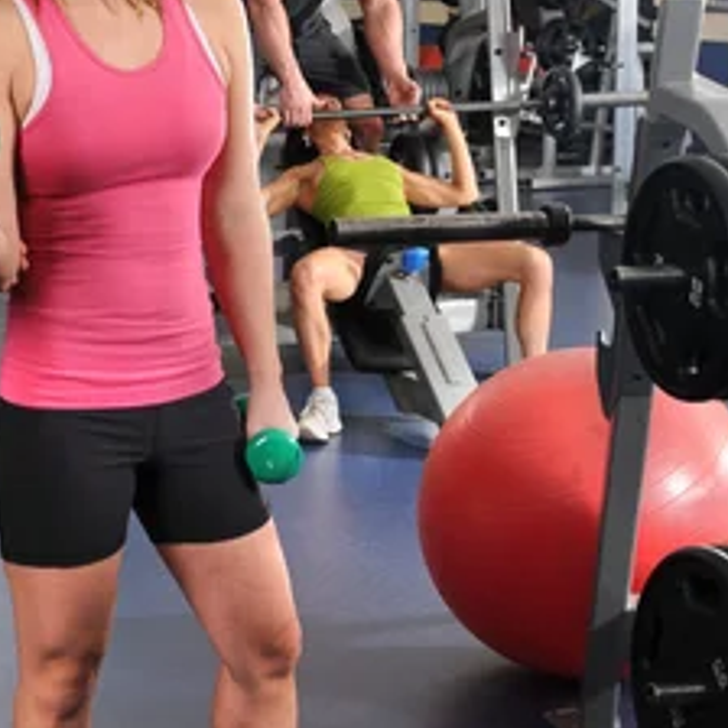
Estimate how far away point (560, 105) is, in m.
4.152
